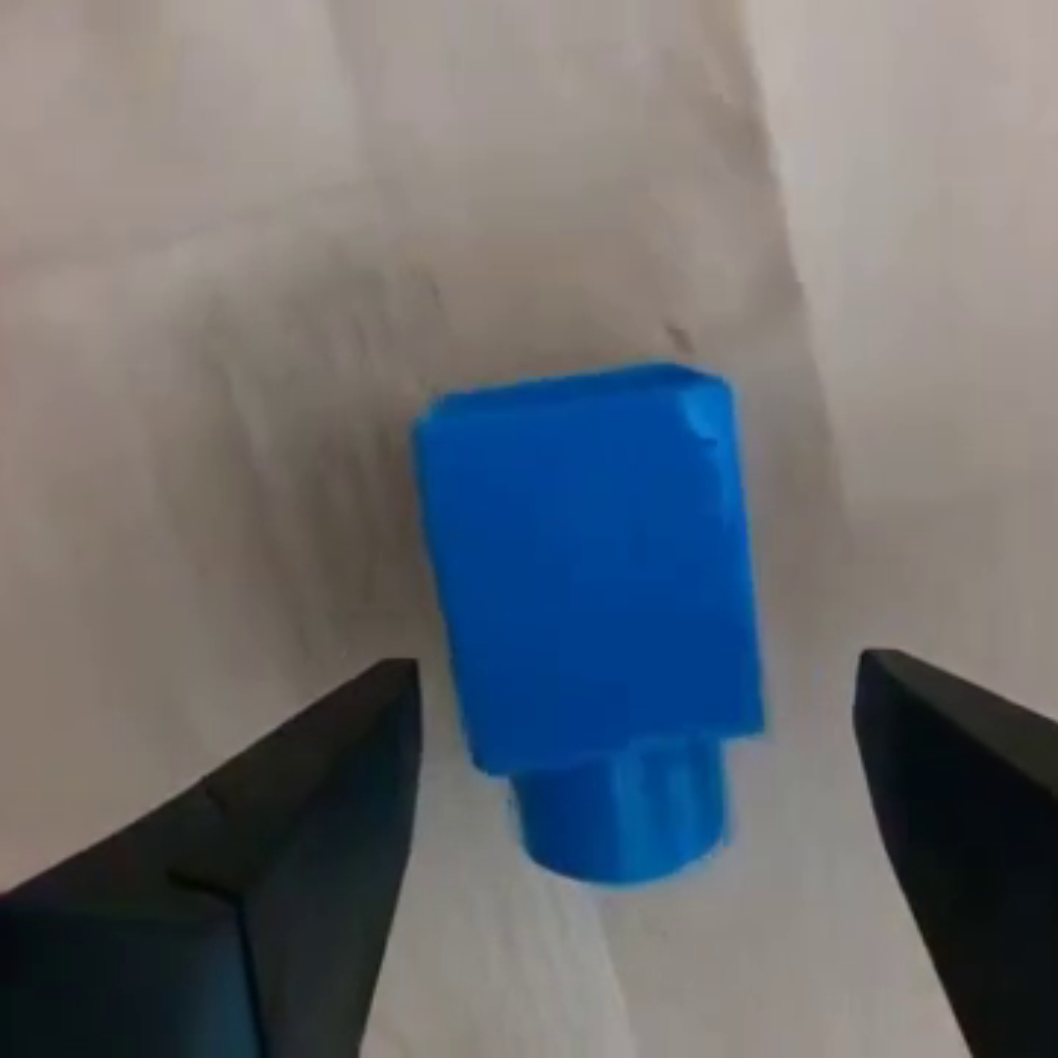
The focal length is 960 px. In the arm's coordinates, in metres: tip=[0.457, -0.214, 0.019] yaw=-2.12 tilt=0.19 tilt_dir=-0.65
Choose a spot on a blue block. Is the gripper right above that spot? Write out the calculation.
Blue block: at (589, 612)
Where the gripper would land: (632, 694)
Offset right in the picture: about -0.006 m
Offset up in the picture: about 0.014 m
Picture right, in the arm's axes = (cos(yaw), sin(yaw)) = (cos(-2.12), sin(-2.12)) = (-0.522, -0.853)
Picture up, in the arm's axes = (-sin(yaw), cos(yaw)) = (0.853, -0.522)
Move = offset right * picture right + offset up * picture up = -0.006 * (-0.522, -0.853) + 0.014 * (0.853, -0.522) = (0.015, -0.002) m
New position = tip + move = (0.457, -0.214) + (0.015, -0.002) = (0.472, -0.216) m
Distance to move = sqrt(0.015^2 + (-0.002)^2) = 0.015 m
Lined up (within 0.02 m)? 0.015 < 0.02, so yes
